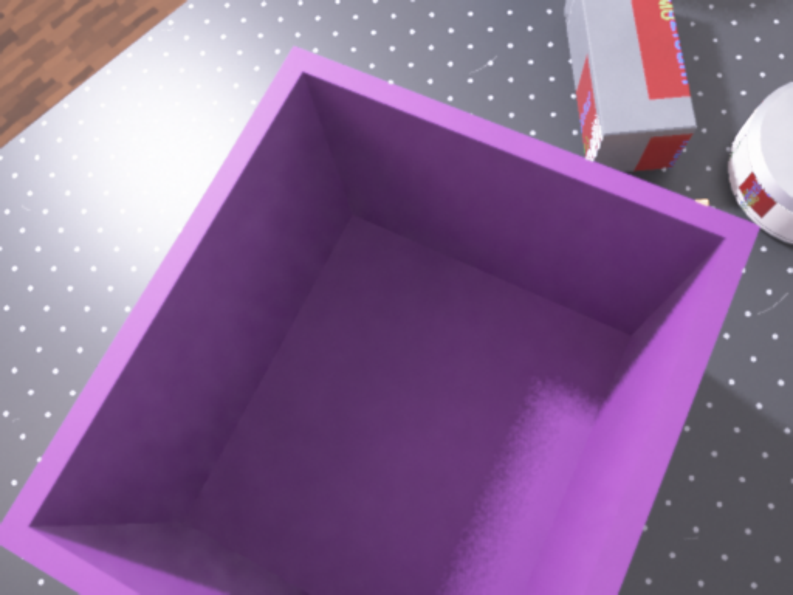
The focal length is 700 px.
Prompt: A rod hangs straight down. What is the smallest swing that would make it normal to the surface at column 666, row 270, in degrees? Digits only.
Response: 90

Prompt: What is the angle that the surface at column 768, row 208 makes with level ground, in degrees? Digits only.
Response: 90

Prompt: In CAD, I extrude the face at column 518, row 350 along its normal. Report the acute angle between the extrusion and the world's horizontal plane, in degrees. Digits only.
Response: 90

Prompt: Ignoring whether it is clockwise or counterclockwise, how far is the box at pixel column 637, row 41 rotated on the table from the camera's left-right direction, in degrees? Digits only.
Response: 87

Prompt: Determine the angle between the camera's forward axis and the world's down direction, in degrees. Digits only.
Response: 18

